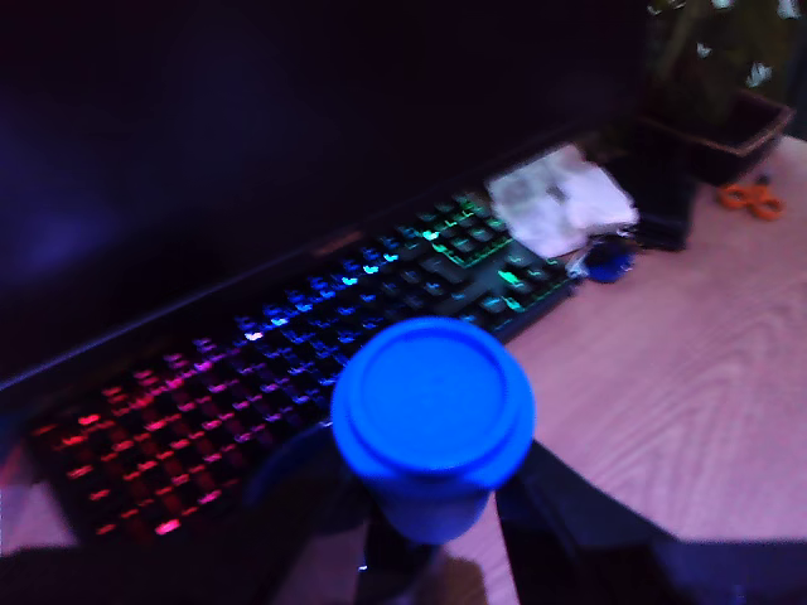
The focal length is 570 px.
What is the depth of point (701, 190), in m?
0.534
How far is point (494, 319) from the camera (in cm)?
38.5
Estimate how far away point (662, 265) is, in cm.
46.5
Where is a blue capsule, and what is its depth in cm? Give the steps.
Pixel: (431, 422)
Edges: (361, 349), (499, 486)
Apparent span = sqrt((499 - 361)**2 + (486 - 349)**2) = 194 px
Real span ~ 3.4 cm
Distance = focal length * real span / apparent span = 570 * 3.4 / 194 = 10.0 cm
